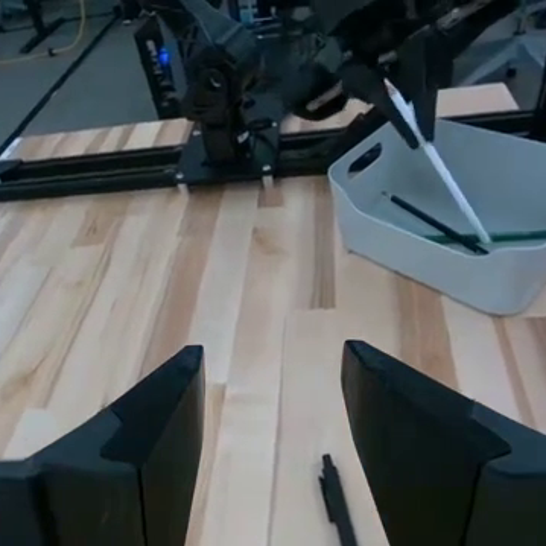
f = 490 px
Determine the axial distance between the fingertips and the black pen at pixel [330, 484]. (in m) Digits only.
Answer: 0.165
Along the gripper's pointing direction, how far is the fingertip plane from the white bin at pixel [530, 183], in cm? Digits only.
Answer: 35.0
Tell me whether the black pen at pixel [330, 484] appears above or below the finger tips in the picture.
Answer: below
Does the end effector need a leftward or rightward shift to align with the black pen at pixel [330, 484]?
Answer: right
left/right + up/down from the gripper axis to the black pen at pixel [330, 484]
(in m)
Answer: right by 0.060, down by 0.186
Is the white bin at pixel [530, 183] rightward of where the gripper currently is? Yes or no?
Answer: yes
